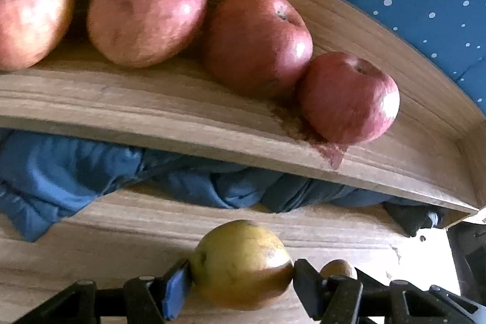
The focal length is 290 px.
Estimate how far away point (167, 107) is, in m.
0.142
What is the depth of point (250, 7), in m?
0.127
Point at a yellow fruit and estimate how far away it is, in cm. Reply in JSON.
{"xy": [240, 265], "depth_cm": 13.1}
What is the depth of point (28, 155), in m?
0.122
